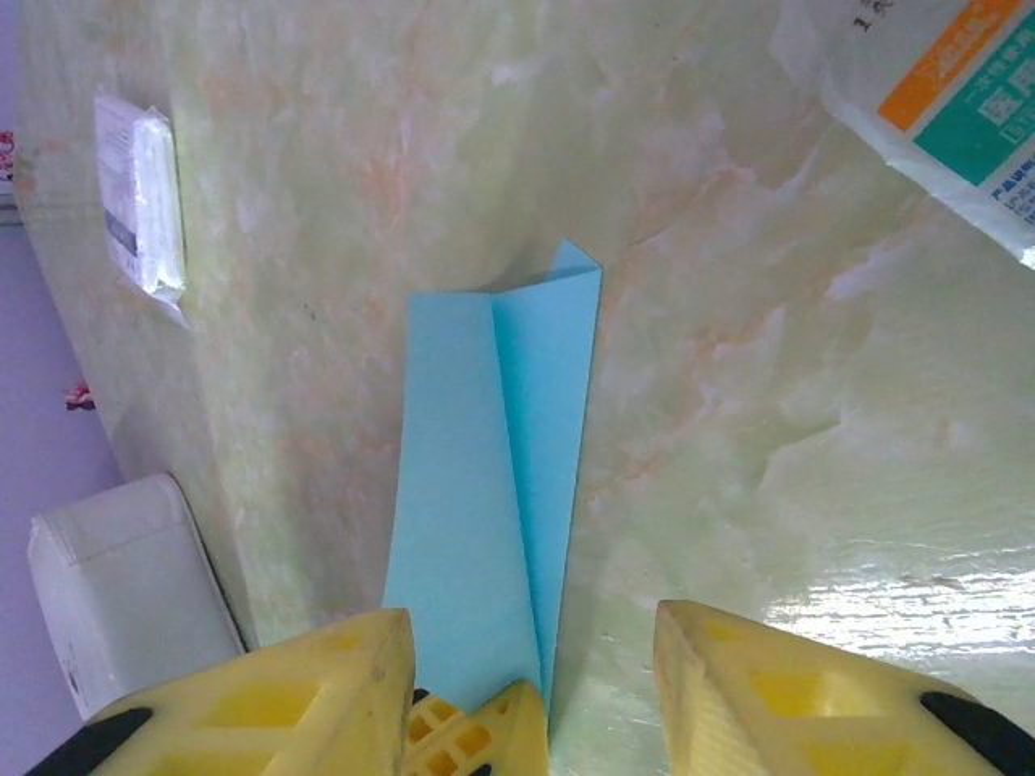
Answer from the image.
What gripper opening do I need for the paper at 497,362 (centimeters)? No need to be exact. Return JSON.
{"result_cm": 6}
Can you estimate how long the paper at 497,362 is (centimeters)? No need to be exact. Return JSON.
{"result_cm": 14}
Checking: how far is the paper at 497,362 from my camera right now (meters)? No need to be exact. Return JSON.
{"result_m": 0.21}
